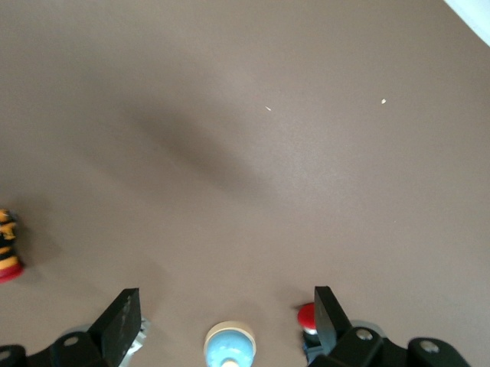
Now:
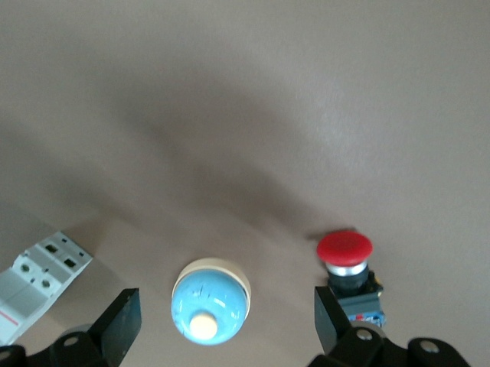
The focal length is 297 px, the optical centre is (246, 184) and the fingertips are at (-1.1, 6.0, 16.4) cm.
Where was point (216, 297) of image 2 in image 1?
[236, 348]
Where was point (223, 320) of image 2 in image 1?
[241, 363]
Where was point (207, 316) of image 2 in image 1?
[232, 361]
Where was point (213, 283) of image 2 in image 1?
[233, 339]
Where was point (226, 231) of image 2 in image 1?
[240, 303]
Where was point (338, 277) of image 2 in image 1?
[310, 334]
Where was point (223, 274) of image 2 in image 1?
[239, 333]
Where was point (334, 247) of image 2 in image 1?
[307, 315]
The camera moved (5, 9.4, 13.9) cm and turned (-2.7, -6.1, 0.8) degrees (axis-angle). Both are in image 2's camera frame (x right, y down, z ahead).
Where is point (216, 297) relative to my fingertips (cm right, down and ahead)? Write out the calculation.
In image 1: (236, 348)
Lens distortion: small
Without the rotation = (236, 348) rotated by (2.7, 6.1, -0.8) degrees = (270, 330)
Shift in x = 270 − 216 = 54 px
Pixels from centre = 270 − 246 = 24 px
Depth = (focal length × move right − pixels from centre × move ahead) / shift = (297 × 5 − 24 × 13.9) / 54 = (1485 − 333.6) / 54 = 1151.4 / 54 = 21.3 cm
Right of the camera = (x − centre x) × depth / focal length = (216 − 246) × 21.3 / 297 = -2.2 cm
Down from the camera = (y − centre y) × depth / focal length = (297 − 184) × 21.3 / 297 = 8.1 cm
From the fingertips = (right, down, depth) − fingertips = (-2.2, 8.1, 21.3) − (-1.1, 6.0, 16.4) = (-1.1, 2.1, 4.9) cm
Between the fingers? no
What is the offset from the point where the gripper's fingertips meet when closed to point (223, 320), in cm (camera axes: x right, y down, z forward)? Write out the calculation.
In image 1: (241, 363)
Lens distortion: small
Without the rotation = (241, 363) rotated by (2.7, 6.1, -0.8) degrees = (275, 345)
Shift in x = 275 − 223 = 52 px
Pixels from centre = 275 − 246 = 29 px
Depth = (focal length × move right − pixels from centre × move ahead) / shift = (297 × 5 − 29 × 13.9) / 52 = (1485 − 403.1) / 52 = 1081.9 / 52 = 20.8 cm
Right of the camera = (x − centre x) × depth / focal length = (223 − 246) × 20.8 / 297 = -1.6 cm
Down from the camera = (y − centre y) × depth / focal length = (320 − 184) × 20.8 / 297 = 9.5 cm
From the fingertips = (right, down, depth) − fingertips = (-1.6, 9.5, 20.8) − (-1.1, 6.0, 16.4) = (-0.5, 3.5, 4.4) cm
Between the fingers? no
